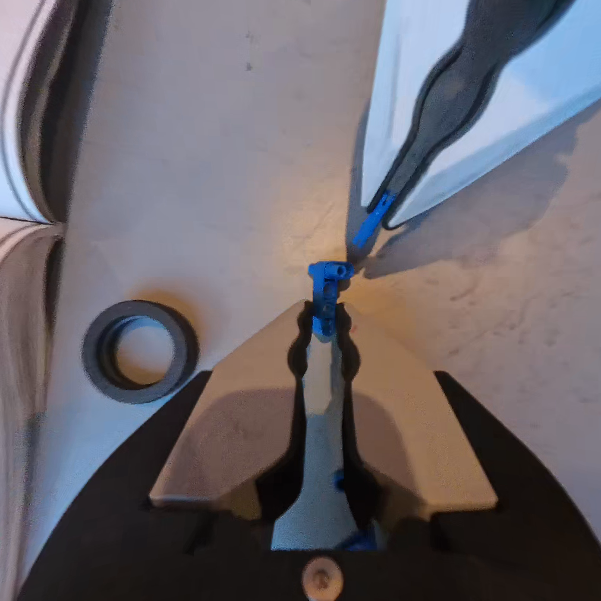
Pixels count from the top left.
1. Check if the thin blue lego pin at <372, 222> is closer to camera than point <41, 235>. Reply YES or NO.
YES
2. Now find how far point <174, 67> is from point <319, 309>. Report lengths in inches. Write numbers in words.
Five inches
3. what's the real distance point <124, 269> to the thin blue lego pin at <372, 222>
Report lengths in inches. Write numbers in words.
Four inches
